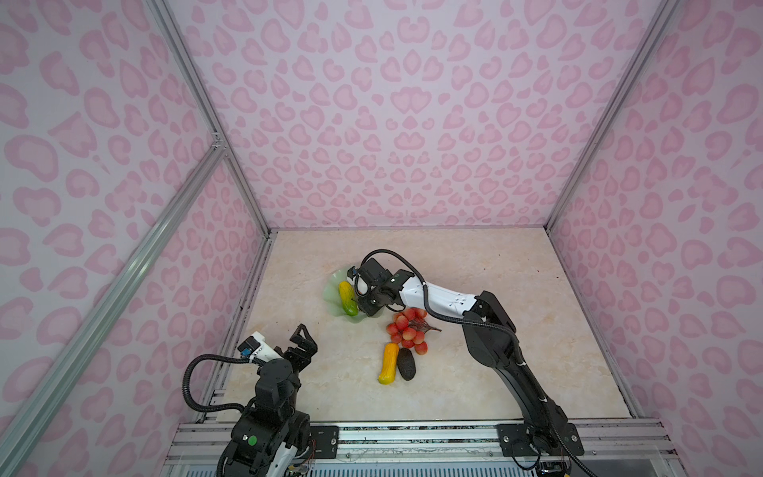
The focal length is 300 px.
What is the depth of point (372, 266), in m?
0.773
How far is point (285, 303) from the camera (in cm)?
101.9
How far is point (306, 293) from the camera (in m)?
1.048
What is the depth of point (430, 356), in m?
0.895
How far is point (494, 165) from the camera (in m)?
1.058
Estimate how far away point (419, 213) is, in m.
1.218
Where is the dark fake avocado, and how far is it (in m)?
(405, 355), 0.868 m
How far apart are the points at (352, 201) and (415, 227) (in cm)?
28.6
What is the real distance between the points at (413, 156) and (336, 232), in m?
0.443
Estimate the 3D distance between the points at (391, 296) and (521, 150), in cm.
70.0
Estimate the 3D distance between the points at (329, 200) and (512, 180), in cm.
69.4
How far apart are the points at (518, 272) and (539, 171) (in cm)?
37.1
